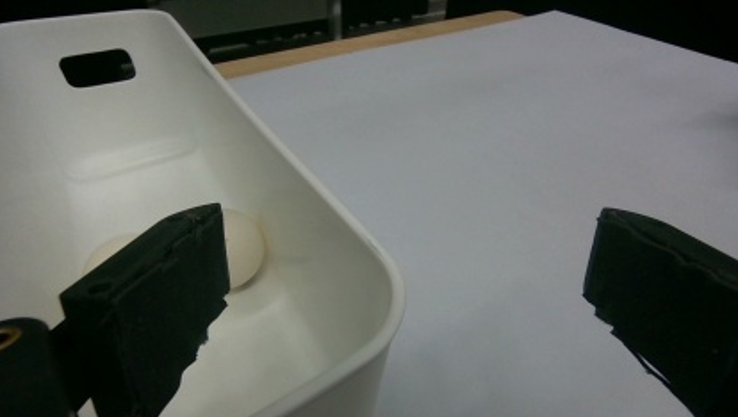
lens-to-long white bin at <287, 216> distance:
15.4 cm
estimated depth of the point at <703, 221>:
26.1 cm
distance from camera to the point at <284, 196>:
14.8 cm
